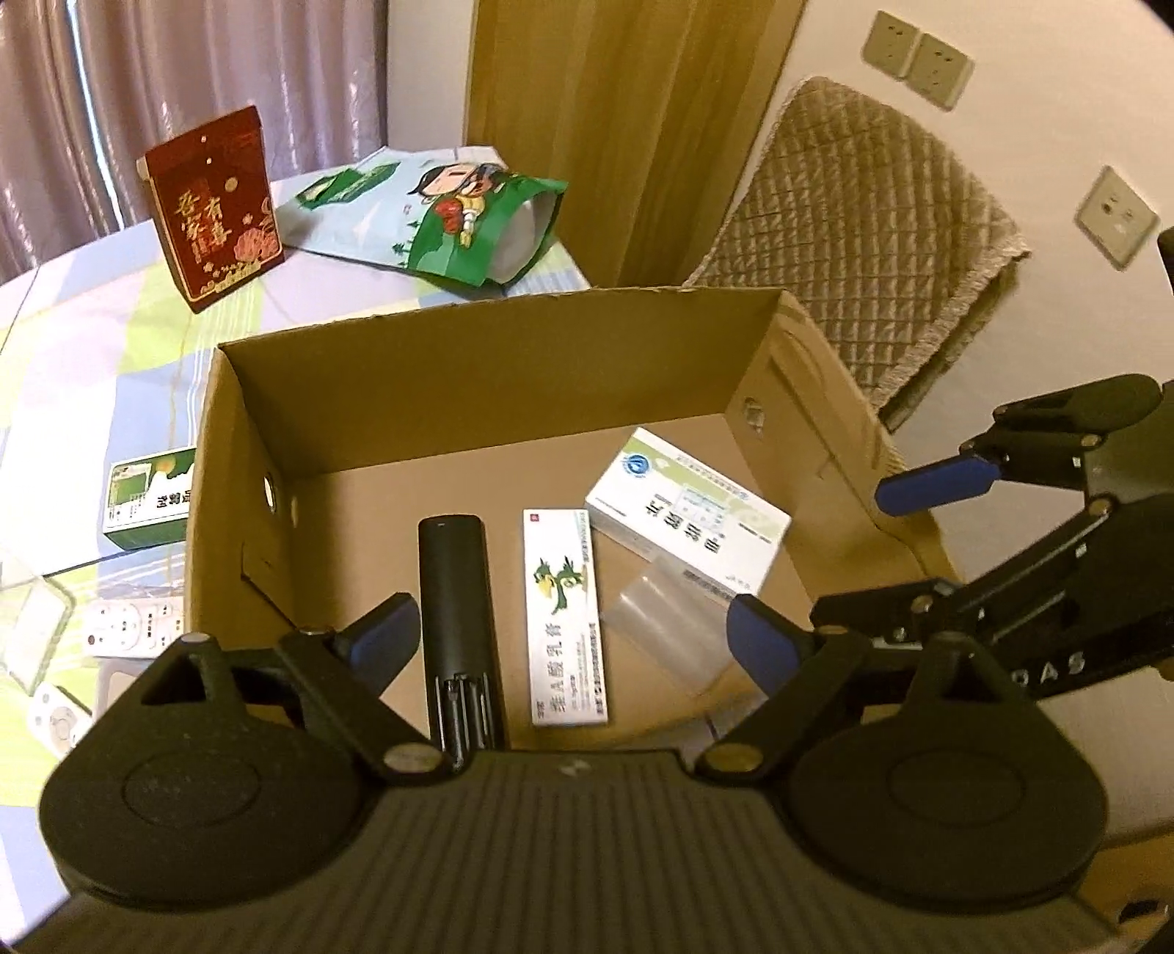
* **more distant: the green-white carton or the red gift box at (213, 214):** The red gift box.
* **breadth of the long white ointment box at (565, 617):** 4 cm.
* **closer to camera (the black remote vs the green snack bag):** The black remote.
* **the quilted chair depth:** 57 cm.
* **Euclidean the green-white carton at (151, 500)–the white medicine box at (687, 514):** 35 cm.
